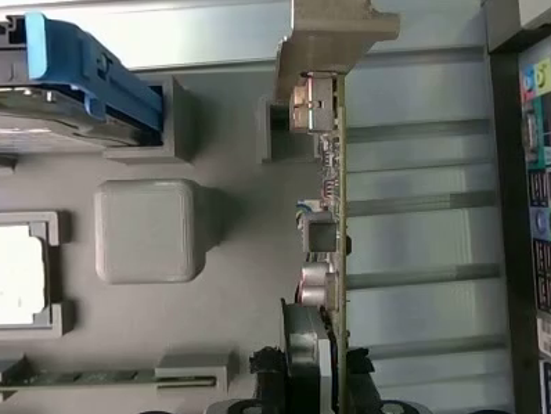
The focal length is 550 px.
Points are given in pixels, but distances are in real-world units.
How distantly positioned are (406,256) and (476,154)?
68mm

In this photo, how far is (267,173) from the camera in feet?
0.96

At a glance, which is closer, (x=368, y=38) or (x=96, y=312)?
(x=368, y=38)

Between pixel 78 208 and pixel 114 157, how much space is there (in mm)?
52

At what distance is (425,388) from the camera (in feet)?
0.97

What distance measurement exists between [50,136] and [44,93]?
58 mm

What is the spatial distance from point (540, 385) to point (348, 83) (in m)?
0.19

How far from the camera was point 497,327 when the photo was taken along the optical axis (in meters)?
0.29

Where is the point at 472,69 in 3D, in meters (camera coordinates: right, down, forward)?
(0.108, -0.075, 0.292)

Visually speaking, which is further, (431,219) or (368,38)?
(431,219)

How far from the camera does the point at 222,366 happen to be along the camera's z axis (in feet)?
0.88

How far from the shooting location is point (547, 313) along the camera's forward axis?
267 mm

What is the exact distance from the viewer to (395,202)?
11.64 inches

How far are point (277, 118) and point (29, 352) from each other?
180 mm

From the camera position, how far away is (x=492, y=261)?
0.965ft

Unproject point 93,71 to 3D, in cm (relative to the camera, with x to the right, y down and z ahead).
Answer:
(-5.2, -3.9, 15.6)

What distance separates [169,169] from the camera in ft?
0.95

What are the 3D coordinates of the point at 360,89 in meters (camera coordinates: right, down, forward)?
(0.046, -0.064, 0.295)

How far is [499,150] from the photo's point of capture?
0.905 feet

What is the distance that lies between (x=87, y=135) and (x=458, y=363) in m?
0.22

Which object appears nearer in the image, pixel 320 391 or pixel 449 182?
pixel 320 391
